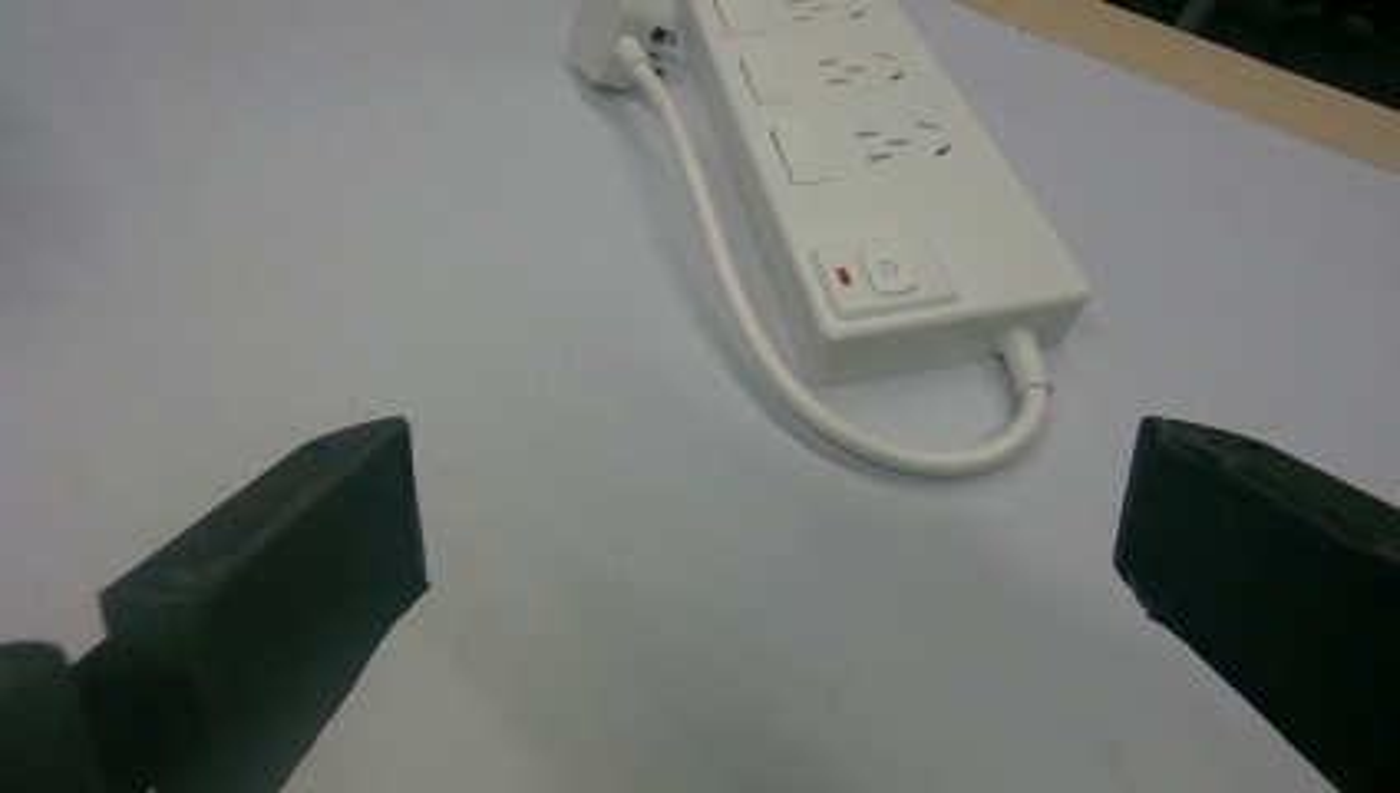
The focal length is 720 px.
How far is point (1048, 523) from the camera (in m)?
0.197
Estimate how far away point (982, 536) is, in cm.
19.5
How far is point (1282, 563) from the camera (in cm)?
6.9
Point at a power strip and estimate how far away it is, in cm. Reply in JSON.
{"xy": [916, 256], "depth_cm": 21.5}
